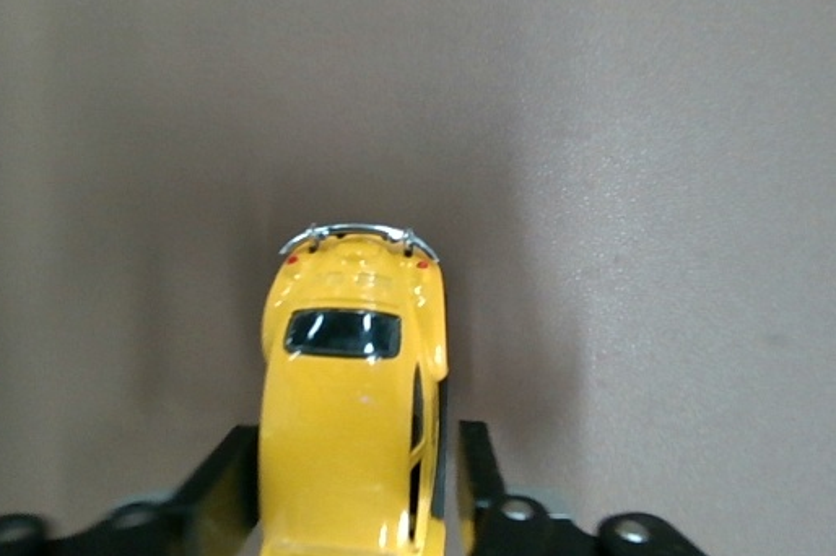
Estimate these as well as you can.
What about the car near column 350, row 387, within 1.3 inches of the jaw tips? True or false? False.
